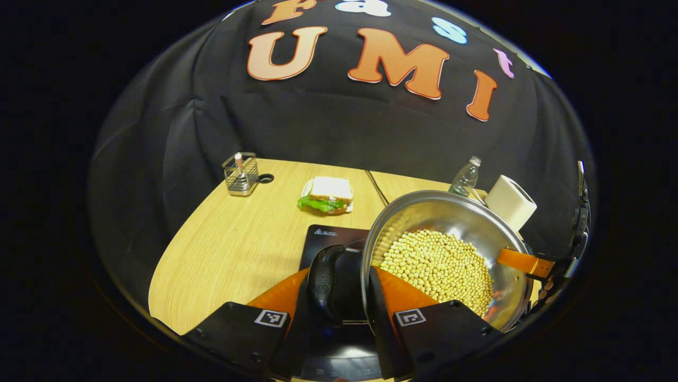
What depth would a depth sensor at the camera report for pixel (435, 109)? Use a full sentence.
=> The range from the camera to pixel (435, 109) is 50.1 cm.
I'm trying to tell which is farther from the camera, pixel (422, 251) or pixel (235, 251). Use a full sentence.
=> Given pixel (422, 251) and pixel (235, 251), the farther one from the lens is pixel (235, 251).
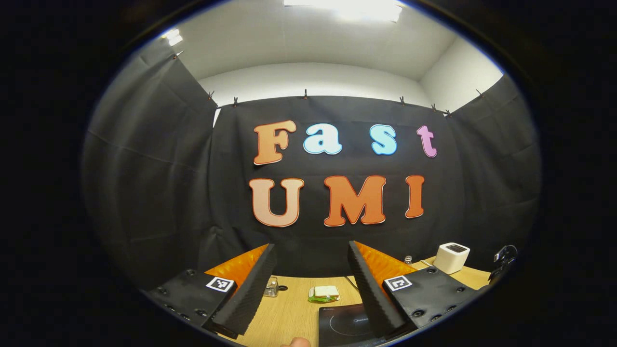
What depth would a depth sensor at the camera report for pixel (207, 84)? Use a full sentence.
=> The range from the camera to pixel (207, 84) is 207.0 cm.
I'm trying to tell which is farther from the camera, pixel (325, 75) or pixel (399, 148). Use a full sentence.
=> Given pixel (325, 75) and pixel (399, 148), the farther one from the lens is pixel (325, 75).
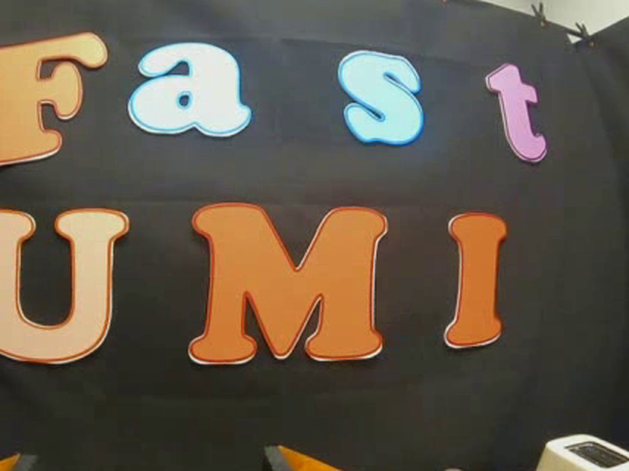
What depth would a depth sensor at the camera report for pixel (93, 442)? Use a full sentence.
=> The range from the camera to pixel (93, 442) is 68.9 cm.
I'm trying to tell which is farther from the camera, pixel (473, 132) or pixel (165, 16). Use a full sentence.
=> Given pixel (473, 132) and pixel (165, 16), the farther one from the lens is pixel (473, 132).
